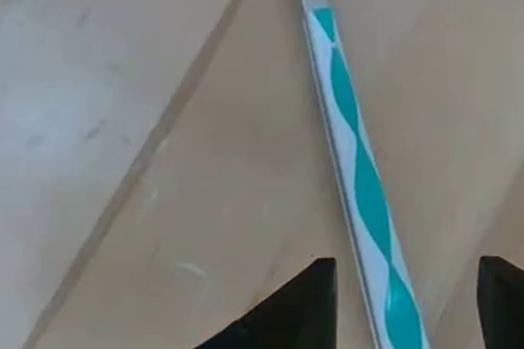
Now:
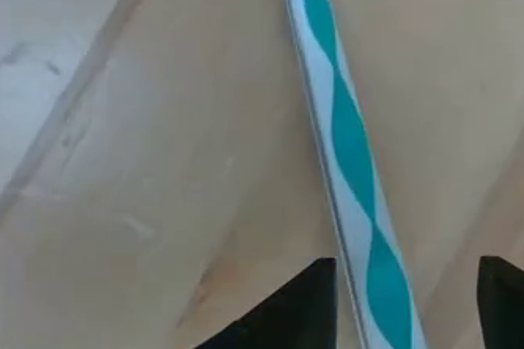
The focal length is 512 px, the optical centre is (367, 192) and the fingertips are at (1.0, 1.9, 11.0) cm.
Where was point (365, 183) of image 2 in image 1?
[382, 227]
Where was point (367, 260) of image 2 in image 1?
[384, 293]
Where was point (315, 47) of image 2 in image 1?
[340, 120]
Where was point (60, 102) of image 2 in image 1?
[132, 169]
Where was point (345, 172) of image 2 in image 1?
[365, 220]
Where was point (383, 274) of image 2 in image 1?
[397, 303]
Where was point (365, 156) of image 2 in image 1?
[382, 204]
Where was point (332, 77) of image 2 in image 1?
[355, 143]
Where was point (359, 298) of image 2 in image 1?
[378, 325]
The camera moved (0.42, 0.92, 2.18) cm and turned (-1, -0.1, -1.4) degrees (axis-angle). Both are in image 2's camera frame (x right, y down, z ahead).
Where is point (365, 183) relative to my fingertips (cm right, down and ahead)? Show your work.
Same point in image 1: (382, 227)
Lens distortion: small
With the camera's turn undone = (382, 227) rotated by (1, 0.1, 1.4) degrees = (382, 218)
Shift in y = 218 − 183 = 35 px
Pixels from centre = 218 − 192 = 26 px
Depth = (focal length × move down − pixels from centre × move ahead) / shift = (512 × 0.92 − 26 × 2.18) / 35 = (471.04 − 56.68) / 35 = 414.36 / 35 = 11.8 cm
Right of the camera = (x − centre x) × depth / focal length = (365 − 367) × 11.8 / 512 = 0.0 cm
Down from the camera = (y − centre y) × depth / focal length = (183 − 192) × 11.8 / 512 = -0.2 cm
From the fingertips = (right, down, depth) − fingertips = (0.0, -0.2, 11.8) − (1.0, 1.9, 11.0) = (-1.0, -2.1, 0.8) cm
Between the fingers? no
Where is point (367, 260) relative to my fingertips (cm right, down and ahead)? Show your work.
Same point in image 1: (384, 293)
Lens distortion: small
With the camera's turn undone = (384, 293) rotated by (1, 0.1, 1.4) degrees = (382, 284)
Shift in y = 284 − 260 = 24 px
Pixels from centre = 284 − 192 = 92 px
Depth = (focal length × move down − pixels from centre × move ahead) / shift = (512 × 0.92 − 92 × 2.18) / 24 = (471.04 − 200.56) / 24 = 270.48 / 24 = 11.3 cm
Right of the camera = (x − centre x) × depth / focal length = (367 − 367) × 11.3 / 512 = 0.0 cm
Down from the camera = (y − centre y) × depth / focal length = (260 − 192) × 11.3 / 512 = 1.5 cm
From the fingertips = (right, down, depth) − fingertips = (0.0, 1.5, 11.3) − (1.0, 1.9, 11.0) = (-1.0, -0.4, 0.3) cm
Between the fingers? yes
